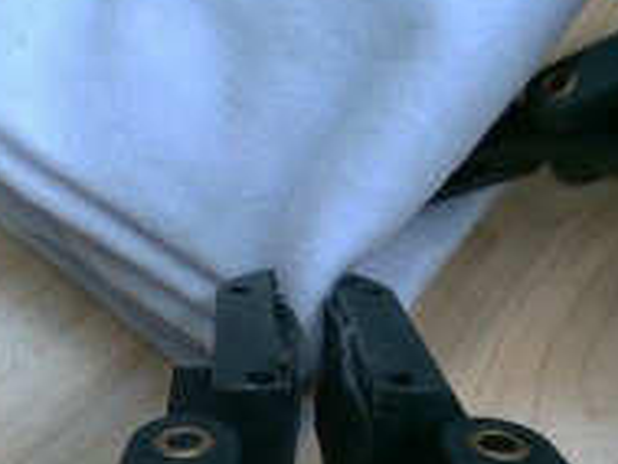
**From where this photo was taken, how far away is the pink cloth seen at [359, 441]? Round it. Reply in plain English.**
I don't see the pink cloth anywhere in the frame.

**What's the depth to the cloth seen at [273, 80]? Round it. Reply in plain English.**
Estimated at 4 in.

